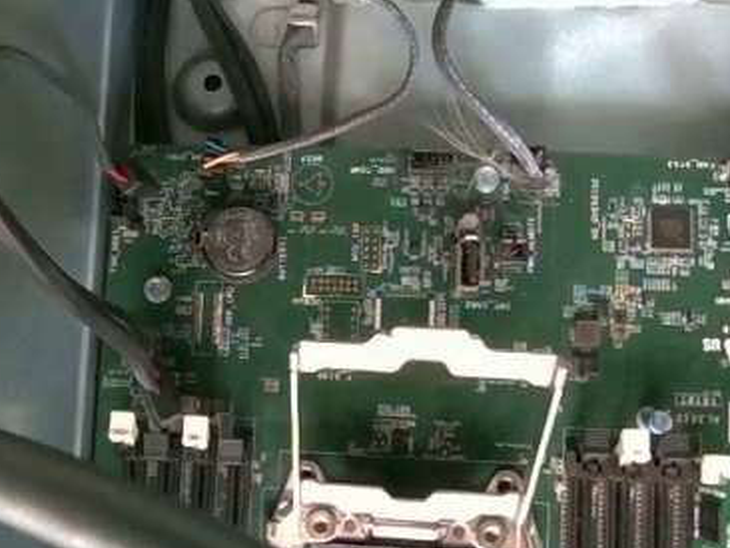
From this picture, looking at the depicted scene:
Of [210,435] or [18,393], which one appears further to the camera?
[210,435]

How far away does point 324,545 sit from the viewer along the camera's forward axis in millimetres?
213

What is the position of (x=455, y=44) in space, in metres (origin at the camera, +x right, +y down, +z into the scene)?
(0.028, -0.072, 0.257)

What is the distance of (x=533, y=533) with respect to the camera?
0.217m

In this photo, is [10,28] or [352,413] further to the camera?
[352,413]

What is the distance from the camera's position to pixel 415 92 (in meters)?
0.253

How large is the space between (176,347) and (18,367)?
2.18 inches

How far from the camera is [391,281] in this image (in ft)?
0.754

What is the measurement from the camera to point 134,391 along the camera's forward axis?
0.731 ft

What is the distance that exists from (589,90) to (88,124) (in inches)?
5.96

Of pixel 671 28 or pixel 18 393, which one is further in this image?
pixel 671 28

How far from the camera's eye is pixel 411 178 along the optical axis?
9.24 inches

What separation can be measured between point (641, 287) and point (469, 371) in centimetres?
7.7

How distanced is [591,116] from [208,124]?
0.119m

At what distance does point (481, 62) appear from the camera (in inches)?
10.09

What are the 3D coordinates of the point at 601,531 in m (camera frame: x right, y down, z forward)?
(0.064, 0.070, 0.216)

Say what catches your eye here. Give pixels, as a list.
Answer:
- thick black cable (148, 515)
- cpu cover (429, 359)

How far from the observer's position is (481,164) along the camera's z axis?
234 millimetres
